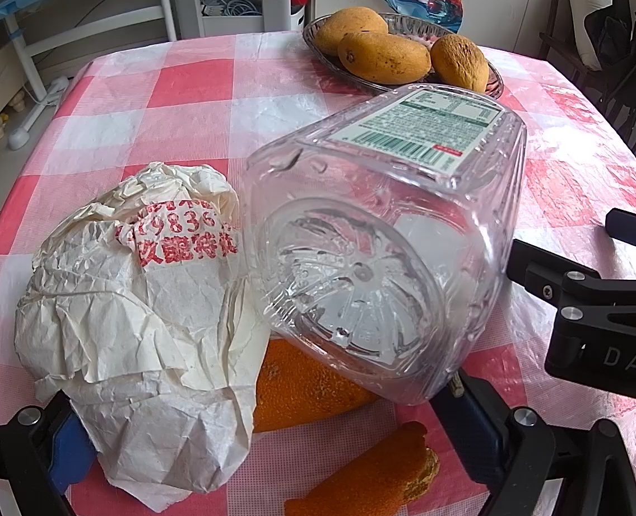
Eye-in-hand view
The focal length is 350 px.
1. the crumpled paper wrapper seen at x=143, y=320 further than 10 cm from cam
No.
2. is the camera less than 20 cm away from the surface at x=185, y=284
Yes.
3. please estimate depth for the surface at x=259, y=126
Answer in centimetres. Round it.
Approx. 18 cm.
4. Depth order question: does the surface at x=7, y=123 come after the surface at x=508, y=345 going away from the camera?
Yes.
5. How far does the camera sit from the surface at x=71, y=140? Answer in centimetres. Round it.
Approx. 16 cm.
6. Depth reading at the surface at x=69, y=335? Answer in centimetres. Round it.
Approx. 7 cm.
